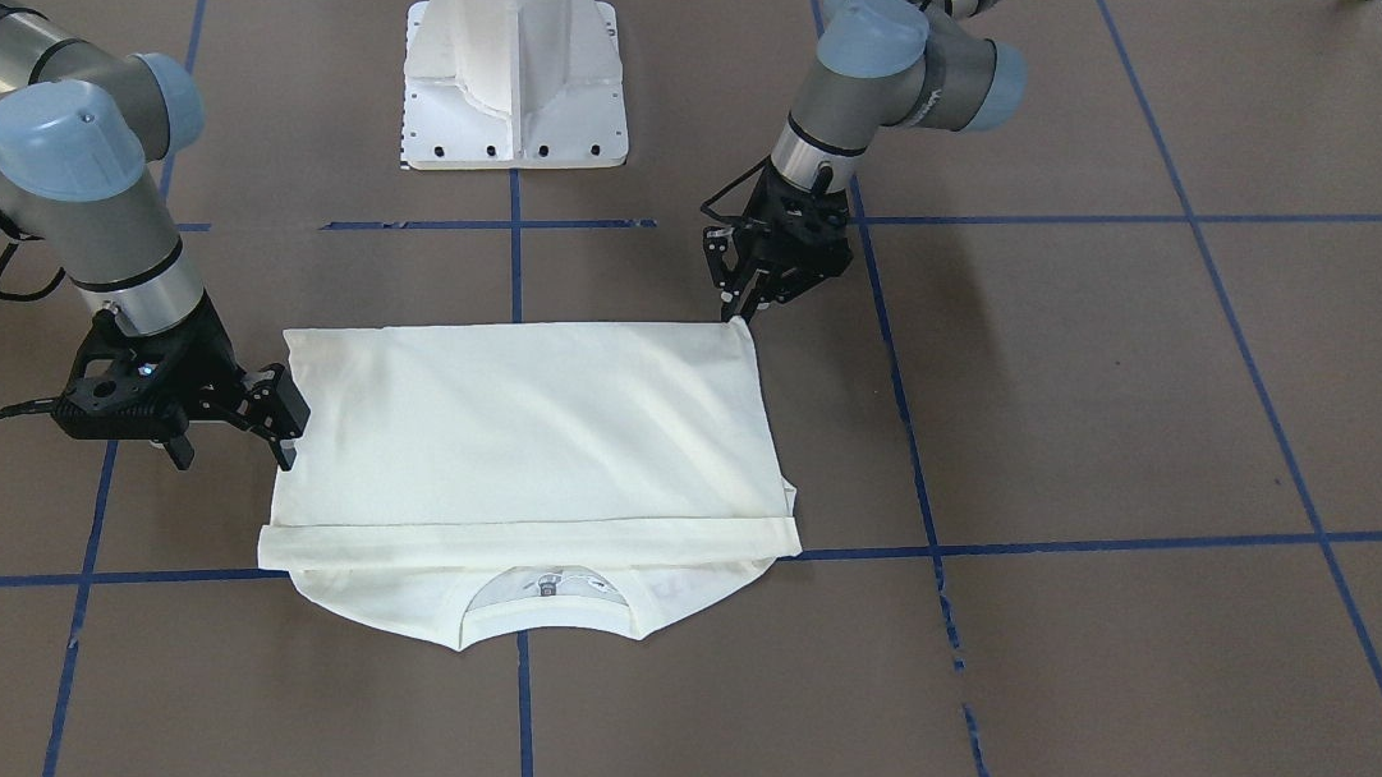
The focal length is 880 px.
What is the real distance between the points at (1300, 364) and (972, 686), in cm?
55.6
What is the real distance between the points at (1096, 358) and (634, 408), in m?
0.516
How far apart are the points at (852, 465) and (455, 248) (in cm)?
48.5
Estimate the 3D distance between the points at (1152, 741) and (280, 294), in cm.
95.2
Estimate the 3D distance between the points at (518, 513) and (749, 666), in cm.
25.7
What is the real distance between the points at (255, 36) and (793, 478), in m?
0.857
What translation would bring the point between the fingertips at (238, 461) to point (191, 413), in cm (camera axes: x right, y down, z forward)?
-1.4, -3.9, -6.1
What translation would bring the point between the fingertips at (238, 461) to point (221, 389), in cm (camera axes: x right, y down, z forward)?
1.9, -5.7, -8.2
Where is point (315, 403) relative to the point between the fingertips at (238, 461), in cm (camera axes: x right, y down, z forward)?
3.3, -5.6, 11.0
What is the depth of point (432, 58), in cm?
103.3
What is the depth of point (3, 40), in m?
0.656
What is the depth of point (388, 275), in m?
0.965
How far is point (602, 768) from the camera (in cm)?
75.9
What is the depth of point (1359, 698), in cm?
81.4
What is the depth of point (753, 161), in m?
1.061
